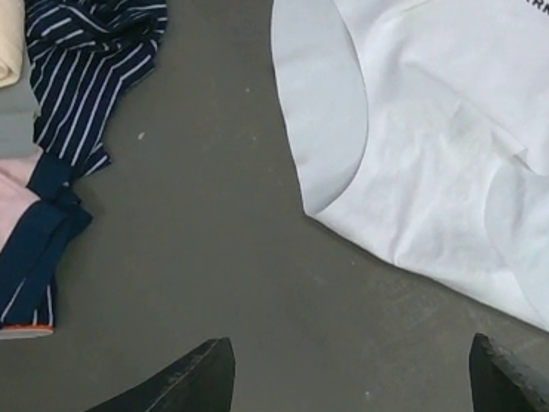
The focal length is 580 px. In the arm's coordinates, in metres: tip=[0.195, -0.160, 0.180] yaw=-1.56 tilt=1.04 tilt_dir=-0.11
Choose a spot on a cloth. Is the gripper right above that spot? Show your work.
Cloth: pixel (526, 165)
Where the gripper would land: (294, 362)
Offset right in the picture ~ 0.137 m
Offset up in the picture ~ 0.117 m
Picture right, in the arm's axes = (cos(yaw), sin(yaw)) = (cos(-1.56), sin(-1.56)) = (0.011, -1.000)
Picture up, in the arm's axes = (-sin(yaw), cos(yaw)) = (1.000, 0.011)
Move = offset right * picture right + offset up * picture up = 0.137 * (0.011, -1.000) + 0.117 * (1.000, 0.011) = (0.119, -0.136) m
New position = tip + move = (0.195, -0.160) + (0.119, -0.136) = (0.314, -0.296) m
Distance to move = sqrt(0.119**2 + (-0.136)**2) = 0.181 m
Lined up (within 0.02 m)? 0.181 >= 0.02, so no
